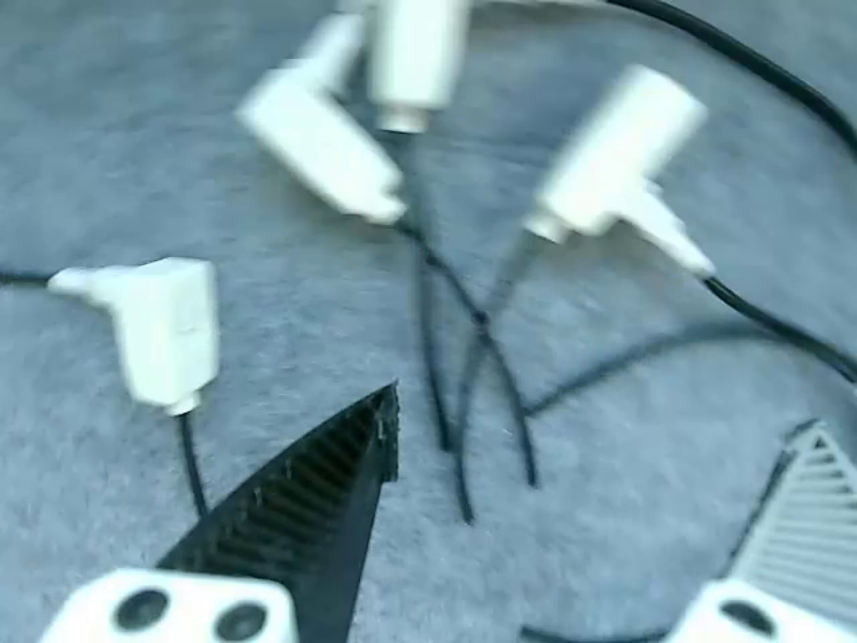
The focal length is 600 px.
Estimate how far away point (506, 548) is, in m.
0.25
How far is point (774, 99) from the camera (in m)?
0.19
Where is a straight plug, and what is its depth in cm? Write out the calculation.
Location: (612, 150)
Endpoints: (626, 221), (659, 72)
Apparent size = √((659 − 626)² + (221 − 72)²) = 153 px
Real size ≈ 4.2 cm
Distance from the camera = focal length × real size / apparent size = 600 × 4.2 / 153 = 16.5 cm
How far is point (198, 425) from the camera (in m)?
0.25
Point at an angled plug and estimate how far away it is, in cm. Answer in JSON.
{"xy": [166, 327], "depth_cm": 20.5}
